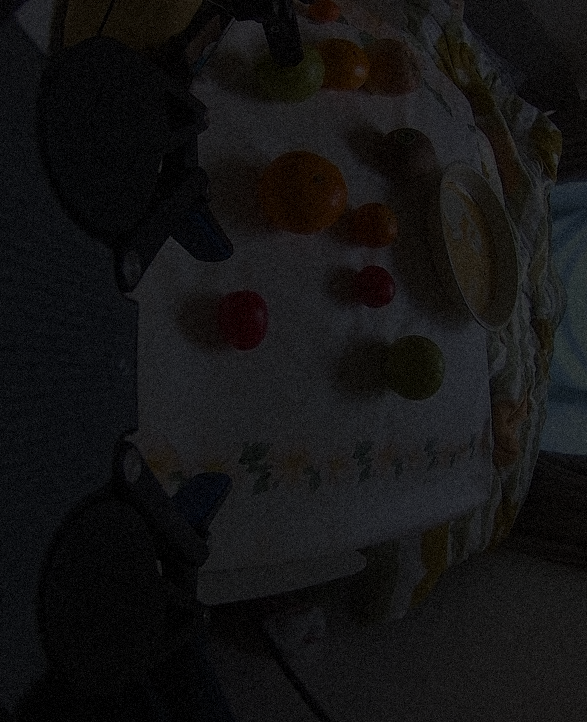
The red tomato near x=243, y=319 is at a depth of 18.3 cm.
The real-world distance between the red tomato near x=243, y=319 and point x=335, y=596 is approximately 58.8 cm.
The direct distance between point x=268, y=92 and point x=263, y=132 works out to 3.6 cm.
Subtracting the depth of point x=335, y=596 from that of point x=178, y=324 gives -35.0 cm.
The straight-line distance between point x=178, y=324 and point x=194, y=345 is 1.6 cm.
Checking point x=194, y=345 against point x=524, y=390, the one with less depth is point x=194, y=345.
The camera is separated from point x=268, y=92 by 18.7 cm.
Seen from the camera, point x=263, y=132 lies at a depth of 20.1 cm.
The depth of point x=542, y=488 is 108.7 cm.
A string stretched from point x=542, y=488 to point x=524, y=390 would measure 65.7 cm.
